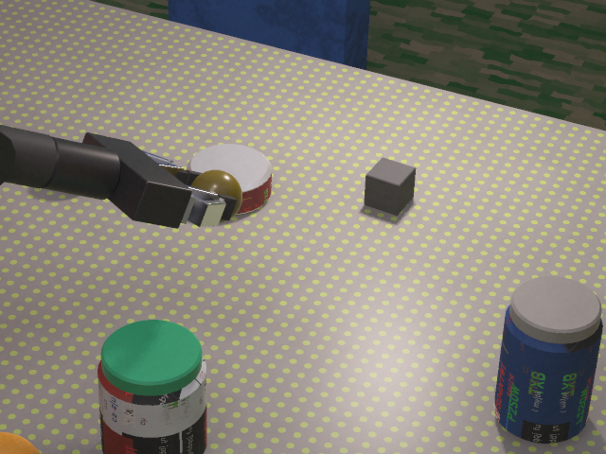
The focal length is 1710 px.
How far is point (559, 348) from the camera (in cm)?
137.7
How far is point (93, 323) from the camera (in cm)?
155.5
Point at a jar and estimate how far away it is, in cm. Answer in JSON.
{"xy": [548, 359], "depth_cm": 138.2}
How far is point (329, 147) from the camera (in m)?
1.801
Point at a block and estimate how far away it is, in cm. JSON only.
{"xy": [389, 186], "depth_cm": 168.8}
